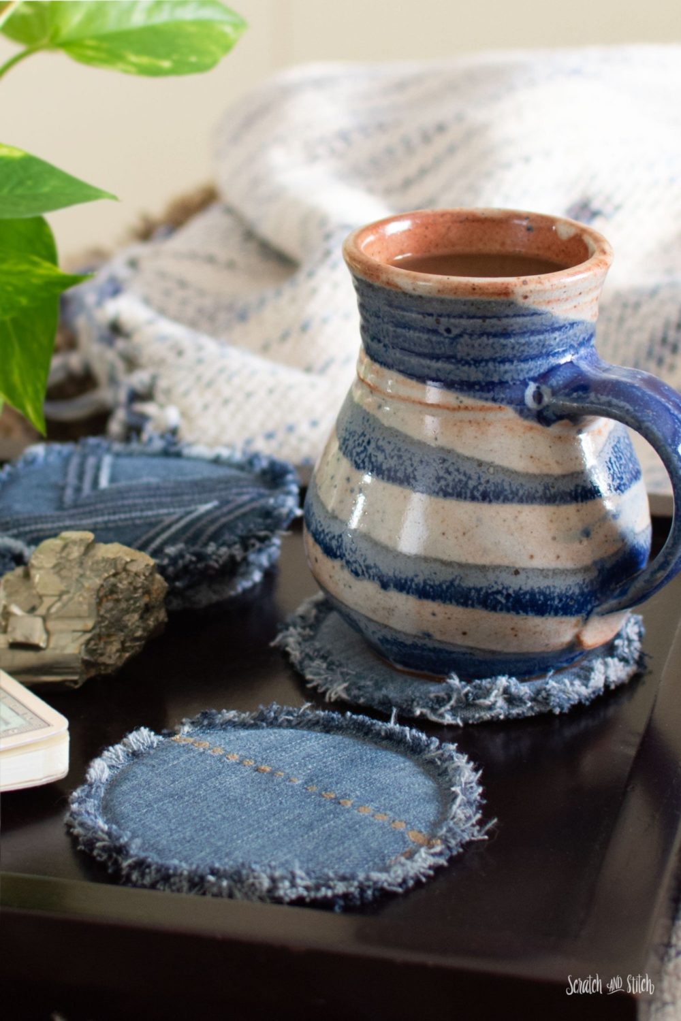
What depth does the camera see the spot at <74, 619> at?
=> roughly 22.7 inches
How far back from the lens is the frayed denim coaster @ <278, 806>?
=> roughly 19.9 inches
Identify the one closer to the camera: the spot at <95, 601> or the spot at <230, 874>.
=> the spot at <230, 874>
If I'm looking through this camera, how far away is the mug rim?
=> roughly 20.0 inches
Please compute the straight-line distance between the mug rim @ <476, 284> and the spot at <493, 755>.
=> roughly 5.6 inches
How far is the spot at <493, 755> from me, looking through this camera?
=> roughly 21.2 inches
